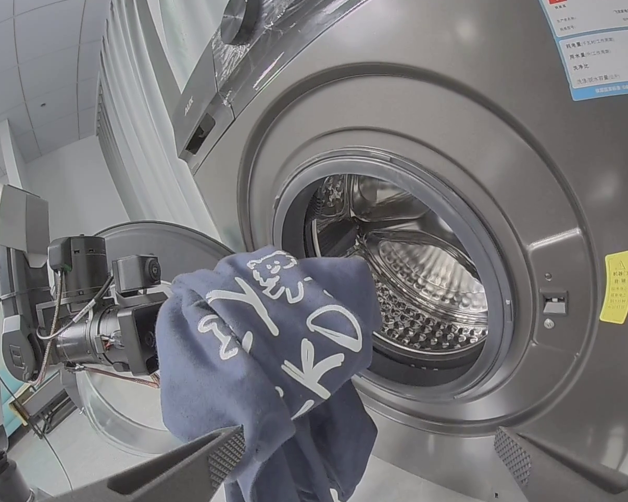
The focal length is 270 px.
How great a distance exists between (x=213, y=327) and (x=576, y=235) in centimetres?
22.6

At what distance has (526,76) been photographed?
114mm

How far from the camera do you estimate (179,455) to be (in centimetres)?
6.6

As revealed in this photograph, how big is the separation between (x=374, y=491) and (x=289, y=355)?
56.5 centimetres

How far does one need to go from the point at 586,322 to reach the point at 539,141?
13.5cm

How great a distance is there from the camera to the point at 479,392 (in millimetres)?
232

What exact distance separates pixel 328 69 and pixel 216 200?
308mm

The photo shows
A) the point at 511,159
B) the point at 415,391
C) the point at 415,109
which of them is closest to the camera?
the point at 511,159

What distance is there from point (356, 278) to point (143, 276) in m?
0.175

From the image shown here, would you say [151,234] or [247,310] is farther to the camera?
[151,234]

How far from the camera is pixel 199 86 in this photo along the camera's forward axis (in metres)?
0.345

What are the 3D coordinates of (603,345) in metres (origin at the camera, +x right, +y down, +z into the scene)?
(0.213, 0.063, 0.121)

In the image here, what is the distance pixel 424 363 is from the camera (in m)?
0.358

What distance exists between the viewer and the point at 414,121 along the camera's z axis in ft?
0.609

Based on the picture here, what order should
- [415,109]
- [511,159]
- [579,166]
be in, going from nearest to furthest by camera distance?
[579,166]
[511,159]
[415,109]

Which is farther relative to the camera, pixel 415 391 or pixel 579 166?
pixel 415 391

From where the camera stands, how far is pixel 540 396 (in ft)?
0.579

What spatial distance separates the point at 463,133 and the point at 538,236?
8.9 centimetres

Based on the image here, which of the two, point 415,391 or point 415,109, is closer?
point 415,109

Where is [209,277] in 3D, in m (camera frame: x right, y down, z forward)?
(-0.065, 0.015, 0.166)

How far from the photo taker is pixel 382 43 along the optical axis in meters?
0.167

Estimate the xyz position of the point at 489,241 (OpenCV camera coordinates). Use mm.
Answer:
(127, -11, 173)

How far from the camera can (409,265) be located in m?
0.600
